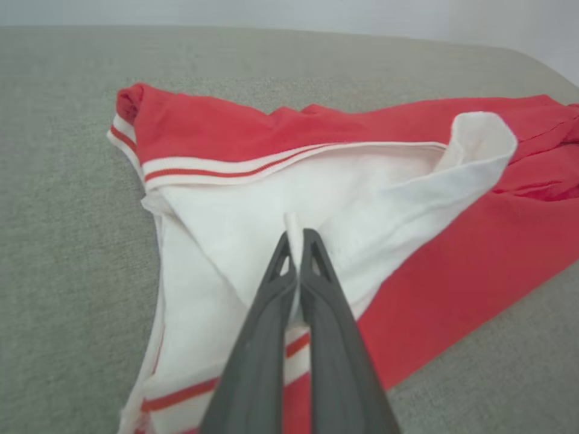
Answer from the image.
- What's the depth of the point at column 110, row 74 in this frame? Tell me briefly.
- 204 mm.
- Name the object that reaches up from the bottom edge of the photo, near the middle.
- A dark gripper
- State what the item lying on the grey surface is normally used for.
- Wearing as clothing
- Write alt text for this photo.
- A dark gripper reaches over a crumpled red and white garment on a grey surface.
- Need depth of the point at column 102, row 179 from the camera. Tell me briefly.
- Close to 146 mm.
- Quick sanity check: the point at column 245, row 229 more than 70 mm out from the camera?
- yes
